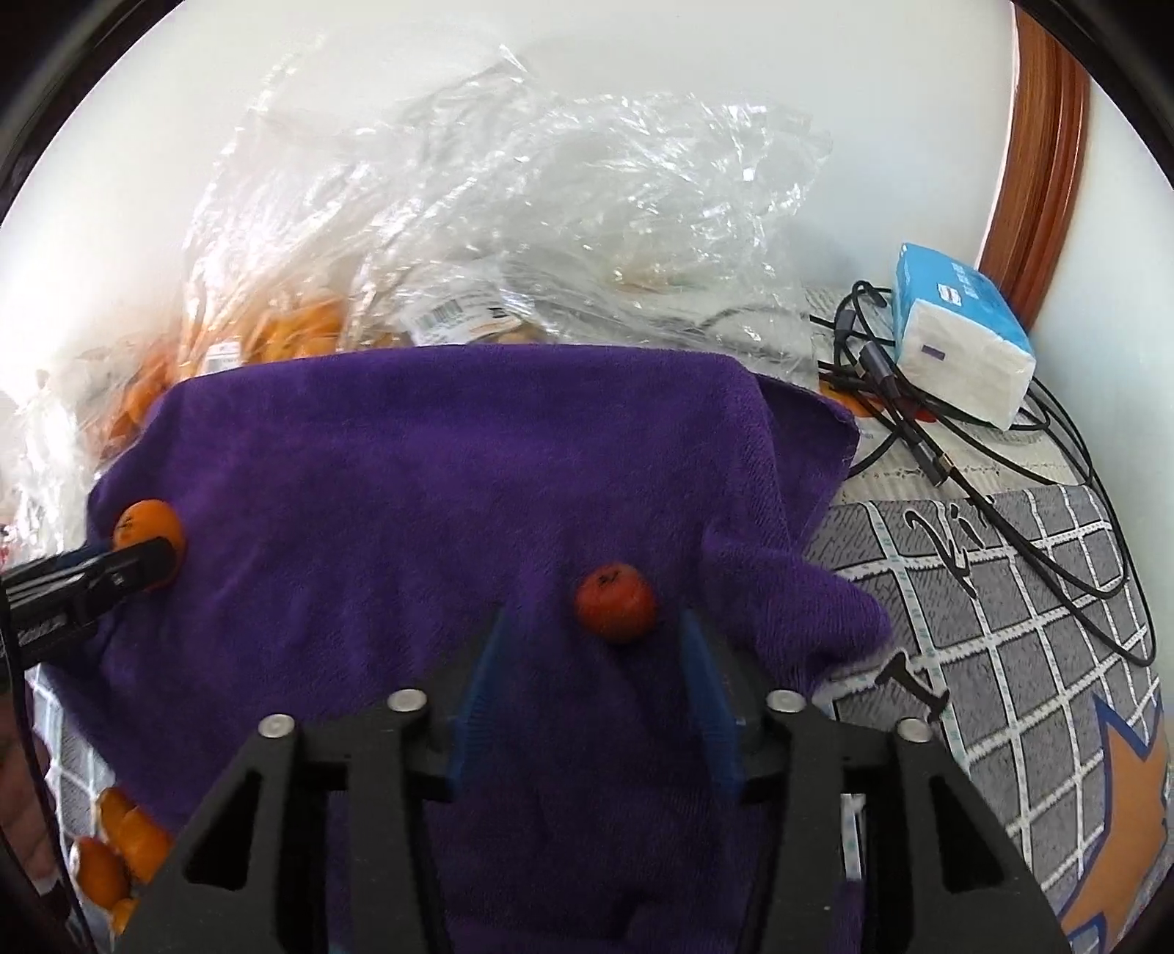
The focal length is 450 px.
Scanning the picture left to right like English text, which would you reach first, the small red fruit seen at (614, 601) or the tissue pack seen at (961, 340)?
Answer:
the small red fruit
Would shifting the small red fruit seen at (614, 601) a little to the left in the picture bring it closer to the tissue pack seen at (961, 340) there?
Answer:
no
